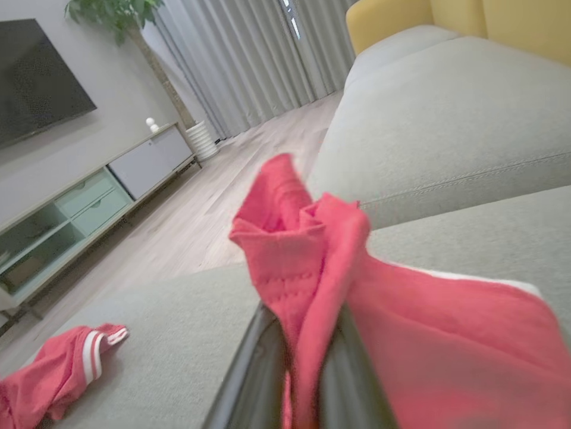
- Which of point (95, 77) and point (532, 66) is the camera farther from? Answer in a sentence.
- Of the pair point (95, 77) and point (532, 66), the one farther out is point (95, 77).
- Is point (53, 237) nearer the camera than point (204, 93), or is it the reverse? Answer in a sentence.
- Between point (53, 237) and point (204, 93), the one more in the foreground is point (53, 237).
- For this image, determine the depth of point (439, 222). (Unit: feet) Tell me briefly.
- Judging by eye, point (439, 222) is 0.9 feet from the camera.
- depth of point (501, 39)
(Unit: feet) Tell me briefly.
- Along the camera's viewing axis, point (501, 39) is 3.2 feet out.
